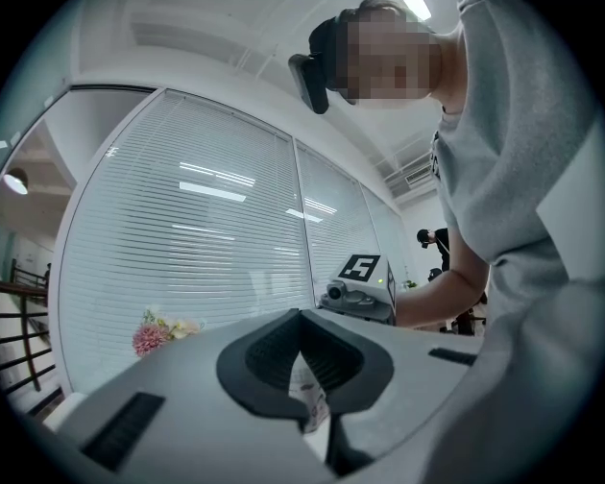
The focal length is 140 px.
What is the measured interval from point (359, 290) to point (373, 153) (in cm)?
357.1

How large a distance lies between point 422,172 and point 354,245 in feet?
11.332

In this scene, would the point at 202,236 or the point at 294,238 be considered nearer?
the point at 202,236

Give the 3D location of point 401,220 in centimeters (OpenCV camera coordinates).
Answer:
(248.4, -53.6, 319.2)

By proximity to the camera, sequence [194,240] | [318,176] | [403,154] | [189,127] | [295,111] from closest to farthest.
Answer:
1. [194,240]
2. [189,127]
3. [318,176]
4. [295,111]
5. [403,154]

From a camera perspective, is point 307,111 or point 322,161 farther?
point 307,111

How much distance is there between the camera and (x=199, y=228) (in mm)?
525

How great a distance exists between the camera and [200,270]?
0.483 meters

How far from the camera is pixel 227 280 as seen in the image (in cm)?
53.9

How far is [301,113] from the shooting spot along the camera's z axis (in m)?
1.540

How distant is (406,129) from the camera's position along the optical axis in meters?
2.151

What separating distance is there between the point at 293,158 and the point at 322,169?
389mm

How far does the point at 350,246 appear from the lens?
48.67 inches

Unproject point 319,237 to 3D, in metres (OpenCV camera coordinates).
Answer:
(0.117, -0.030, 0.997)

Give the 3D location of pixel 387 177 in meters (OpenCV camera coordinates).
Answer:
(2.152, -1.636, 3.177)

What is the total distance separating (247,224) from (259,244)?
0.386 ft

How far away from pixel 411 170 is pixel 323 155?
3153 millimetres

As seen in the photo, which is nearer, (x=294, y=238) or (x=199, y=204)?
(x=199, y=204)

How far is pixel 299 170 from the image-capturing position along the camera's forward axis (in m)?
1.086

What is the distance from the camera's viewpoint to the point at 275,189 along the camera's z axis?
0.876 meters

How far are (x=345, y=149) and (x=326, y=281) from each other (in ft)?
7.140

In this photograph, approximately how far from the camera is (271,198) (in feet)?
2.737

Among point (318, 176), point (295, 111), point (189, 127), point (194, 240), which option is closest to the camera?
point (194, 240)
